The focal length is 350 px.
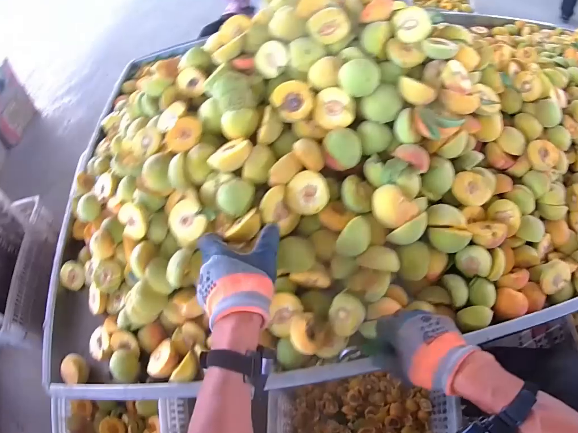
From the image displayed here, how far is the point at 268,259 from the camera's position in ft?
1.396

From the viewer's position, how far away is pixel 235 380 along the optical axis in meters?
0.333

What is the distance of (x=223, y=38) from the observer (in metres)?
0.577

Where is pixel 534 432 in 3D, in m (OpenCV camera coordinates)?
(0.246, 0.229, 0.244)

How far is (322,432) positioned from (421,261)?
471mm

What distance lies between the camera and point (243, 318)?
0.374 metres

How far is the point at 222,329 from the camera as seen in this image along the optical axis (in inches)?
14.71

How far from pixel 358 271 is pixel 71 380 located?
565mm

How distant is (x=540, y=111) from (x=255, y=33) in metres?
0.578

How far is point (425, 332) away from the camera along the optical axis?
379mm

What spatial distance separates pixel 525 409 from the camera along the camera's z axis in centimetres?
25.9

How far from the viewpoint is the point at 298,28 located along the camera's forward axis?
498 millimetres

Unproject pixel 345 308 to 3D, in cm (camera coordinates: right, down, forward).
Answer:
(8.0, 13.2, 48.5)

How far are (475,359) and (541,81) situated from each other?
578 mm

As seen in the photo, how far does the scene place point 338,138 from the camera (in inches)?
19.62

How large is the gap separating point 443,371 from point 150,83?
0.688 m

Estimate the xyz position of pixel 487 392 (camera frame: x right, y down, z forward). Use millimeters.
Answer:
(207, 192, 296)
